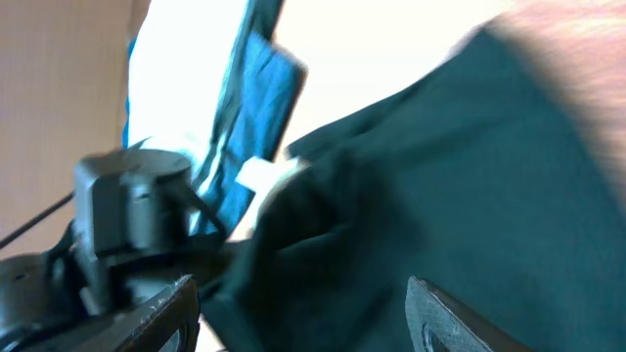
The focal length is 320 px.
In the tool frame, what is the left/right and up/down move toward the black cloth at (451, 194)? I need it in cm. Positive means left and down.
(-11.1, 4.6)
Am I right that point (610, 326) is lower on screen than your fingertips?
yes
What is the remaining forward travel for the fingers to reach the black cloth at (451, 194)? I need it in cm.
15.0
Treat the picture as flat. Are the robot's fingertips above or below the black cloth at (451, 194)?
below
